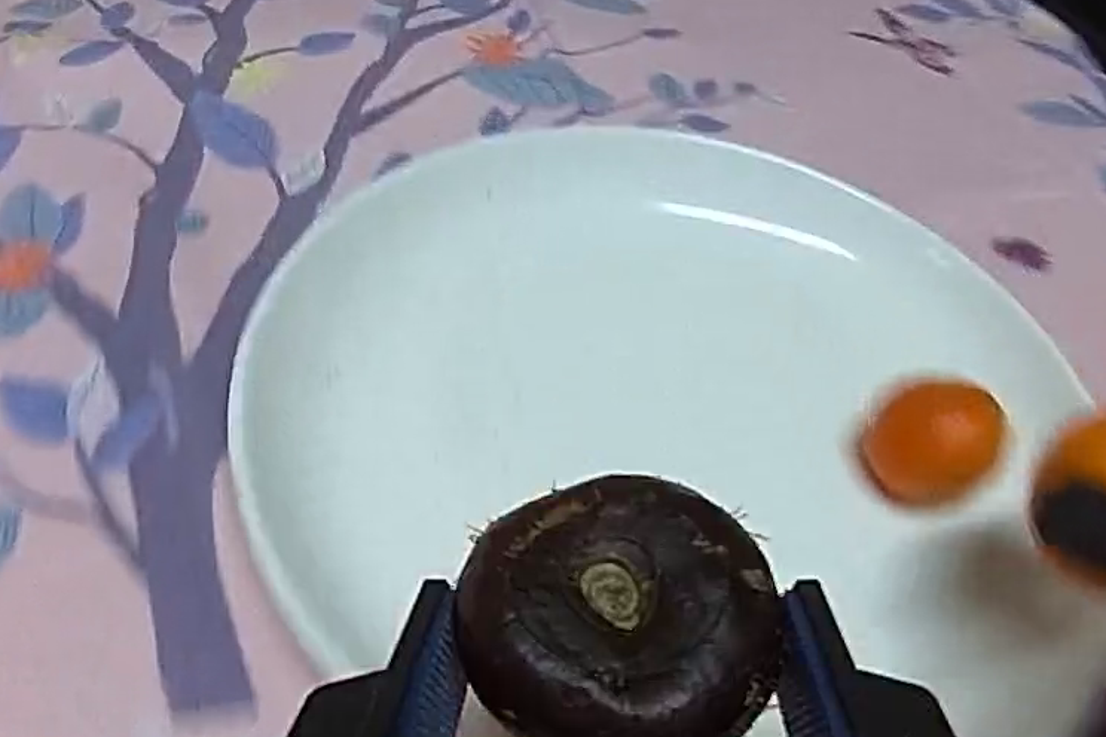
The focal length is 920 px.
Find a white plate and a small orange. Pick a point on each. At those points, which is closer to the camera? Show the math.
White plate: at (510, 320), depth: about 28.7 cm
Small orange: at (931, 440), depth: about 24.7 cm
Comparison: 24.7 < 28.7
Answer: small orange
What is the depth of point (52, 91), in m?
0.325
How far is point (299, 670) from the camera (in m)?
0.202
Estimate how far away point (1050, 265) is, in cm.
37.3
